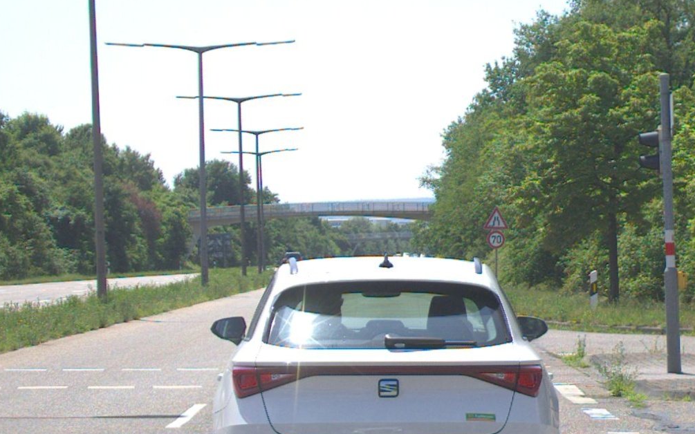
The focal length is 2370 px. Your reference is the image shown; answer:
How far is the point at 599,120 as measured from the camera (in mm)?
56401

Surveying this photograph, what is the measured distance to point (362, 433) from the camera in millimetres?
10703

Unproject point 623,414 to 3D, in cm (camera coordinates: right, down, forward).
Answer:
(242, 172, 2066)

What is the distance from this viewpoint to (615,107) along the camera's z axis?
2211 inches

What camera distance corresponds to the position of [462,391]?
10751 mm

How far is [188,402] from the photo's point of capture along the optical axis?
2292 centimetres

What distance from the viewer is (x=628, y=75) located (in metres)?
56.8

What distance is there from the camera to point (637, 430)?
63.1 feet

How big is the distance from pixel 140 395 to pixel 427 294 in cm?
1314

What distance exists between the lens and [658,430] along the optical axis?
19009 mm

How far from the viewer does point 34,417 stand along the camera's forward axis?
69.7 ft

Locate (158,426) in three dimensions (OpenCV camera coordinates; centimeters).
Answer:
(-159, 175, 1998)

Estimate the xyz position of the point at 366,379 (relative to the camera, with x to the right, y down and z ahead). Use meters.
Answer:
(0.09, 0.73, 10.68)
